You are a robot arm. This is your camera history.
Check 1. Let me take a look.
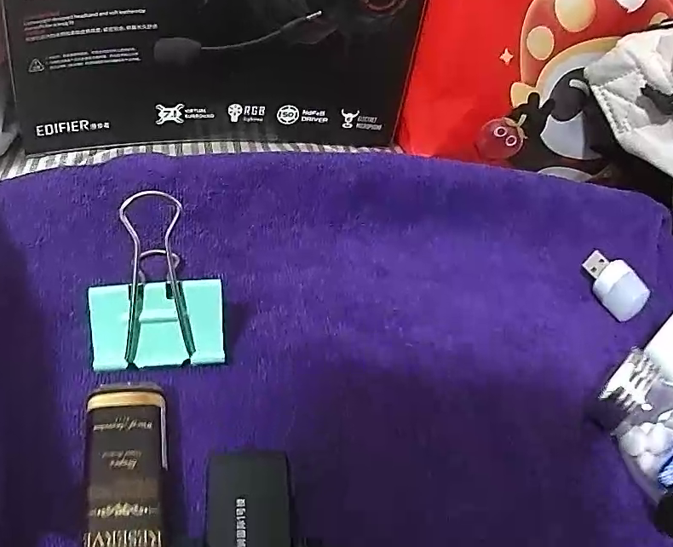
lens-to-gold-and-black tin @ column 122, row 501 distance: 11.0 cm
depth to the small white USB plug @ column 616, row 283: 22.4 cm
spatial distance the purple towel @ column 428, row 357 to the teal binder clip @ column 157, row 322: 9.2 cm
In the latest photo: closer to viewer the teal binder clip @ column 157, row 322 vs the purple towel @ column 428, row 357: the teal binder clip
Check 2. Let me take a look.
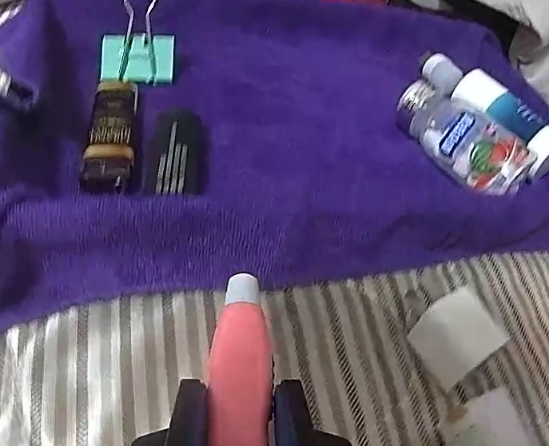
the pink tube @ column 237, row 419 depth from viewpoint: 10.9 cm
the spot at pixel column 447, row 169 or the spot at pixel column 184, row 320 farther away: the spot at pixel column 447, row 169
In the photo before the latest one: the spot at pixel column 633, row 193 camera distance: 26.7 cm
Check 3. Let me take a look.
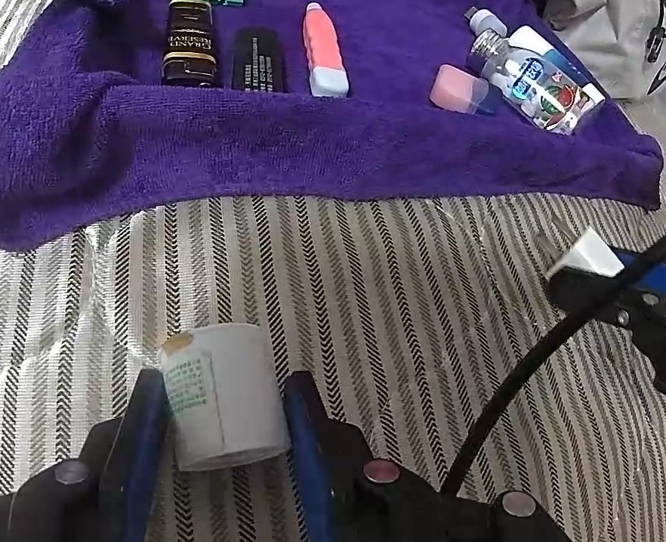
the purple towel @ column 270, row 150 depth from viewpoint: 15.2 cm
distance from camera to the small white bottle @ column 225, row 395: 9.8 cm
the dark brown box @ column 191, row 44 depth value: 18.1 cm
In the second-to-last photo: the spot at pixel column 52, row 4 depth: 26.6 cm
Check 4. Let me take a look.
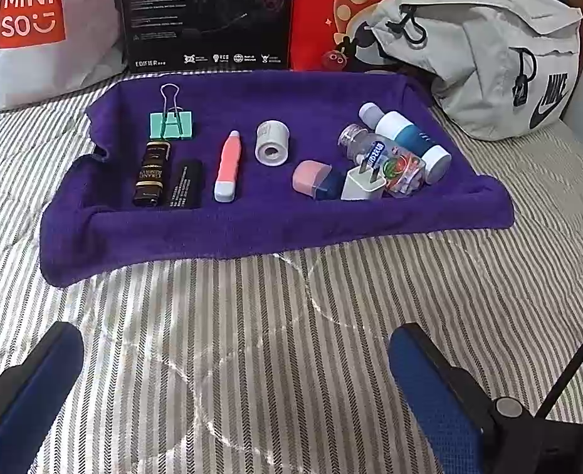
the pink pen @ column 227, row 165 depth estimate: 31.6 cm
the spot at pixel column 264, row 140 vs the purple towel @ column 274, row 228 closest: the purple towel @ column 274, row 228
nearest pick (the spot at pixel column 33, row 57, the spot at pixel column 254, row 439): the spot at pixel column 254, row 439
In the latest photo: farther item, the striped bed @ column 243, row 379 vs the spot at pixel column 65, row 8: the spot at pixel column 65, row 8
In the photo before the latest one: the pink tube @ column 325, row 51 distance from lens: 20.5 cm
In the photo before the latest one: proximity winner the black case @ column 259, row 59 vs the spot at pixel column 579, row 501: the spot at pixel column 579, row 501
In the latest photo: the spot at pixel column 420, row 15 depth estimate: 35.7 cm
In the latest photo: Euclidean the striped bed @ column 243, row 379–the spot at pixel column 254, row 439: 3.9 cm
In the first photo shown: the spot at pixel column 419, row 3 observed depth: 25.4 cm
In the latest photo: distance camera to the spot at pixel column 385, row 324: 25.4 cm
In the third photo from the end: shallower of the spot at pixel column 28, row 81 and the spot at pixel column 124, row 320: the spot at pixel column 124, row 320
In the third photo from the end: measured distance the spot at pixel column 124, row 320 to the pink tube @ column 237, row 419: 7.7 cm
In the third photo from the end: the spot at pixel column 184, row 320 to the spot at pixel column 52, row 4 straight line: 22.5 cm
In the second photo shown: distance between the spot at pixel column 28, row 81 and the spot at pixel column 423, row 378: 21.0 cm
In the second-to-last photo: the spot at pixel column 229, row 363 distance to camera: 10.2 cm
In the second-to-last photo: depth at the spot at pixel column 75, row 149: 11.5 cm
